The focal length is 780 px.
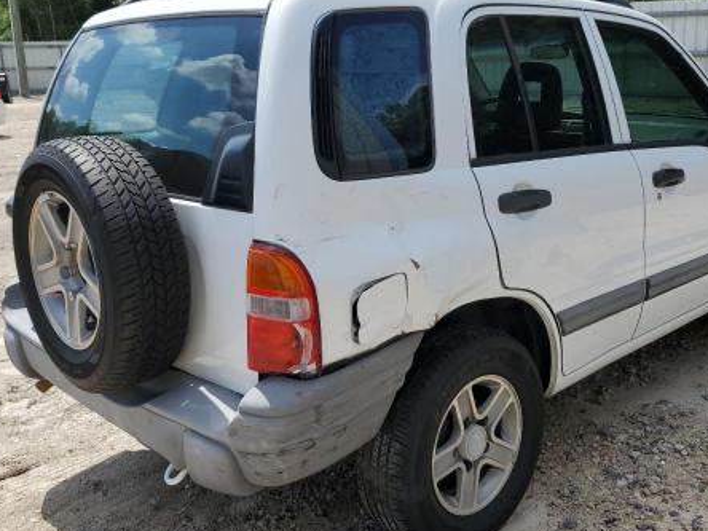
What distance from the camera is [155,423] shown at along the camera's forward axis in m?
2.37

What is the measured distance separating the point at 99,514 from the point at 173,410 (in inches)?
37.9

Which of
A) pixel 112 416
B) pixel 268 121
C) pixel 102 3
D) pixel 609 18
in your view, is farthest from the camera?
pixel 102 3

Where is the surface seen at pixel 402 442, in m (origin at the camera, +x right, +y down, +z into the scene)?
(0.15, 0.53, 2.36)

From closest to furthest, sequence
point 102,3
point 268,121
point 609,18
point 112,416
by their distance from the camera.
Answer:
1. point 268,121
2. point 112,416
3. point 609,18
4. point 102,3

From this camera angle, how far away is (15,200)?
8.58 feet

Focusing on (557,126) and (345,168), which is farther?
(557,126)

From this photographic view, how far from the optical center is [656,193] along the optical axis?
10.3ft

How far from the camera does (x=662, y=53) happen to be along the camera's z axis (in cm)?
344

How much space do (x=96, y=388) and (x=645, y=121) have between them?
2.37 meters

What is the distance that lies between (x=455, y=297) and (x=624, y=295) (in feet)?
3.40

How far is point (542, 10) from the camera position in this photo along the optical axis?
9.37ft

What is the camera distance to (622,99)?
311 cm

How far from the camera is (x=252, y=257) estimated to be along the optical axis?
2.13 meters

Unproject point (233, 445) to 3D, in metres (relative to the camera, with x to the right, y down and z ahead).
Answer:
(-0.32, 0.48, 2.14)

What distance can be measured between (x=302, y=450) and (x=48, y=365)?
1180 millimetres

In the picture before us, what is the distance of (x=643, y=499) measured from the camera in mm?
2900

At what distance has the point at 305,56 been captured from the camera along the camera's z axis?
217cm

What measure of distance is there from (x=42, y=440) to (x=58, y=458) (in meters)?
0.20

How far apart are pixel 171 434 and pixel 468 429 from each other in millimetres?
947

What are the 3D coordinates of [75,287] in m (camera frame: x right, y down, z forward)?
(-0.87, 0.07, 2.51)

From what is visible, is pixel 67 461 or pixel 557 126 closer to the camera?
pixel 557 126

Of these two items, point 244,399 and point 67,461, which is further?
point 67,461
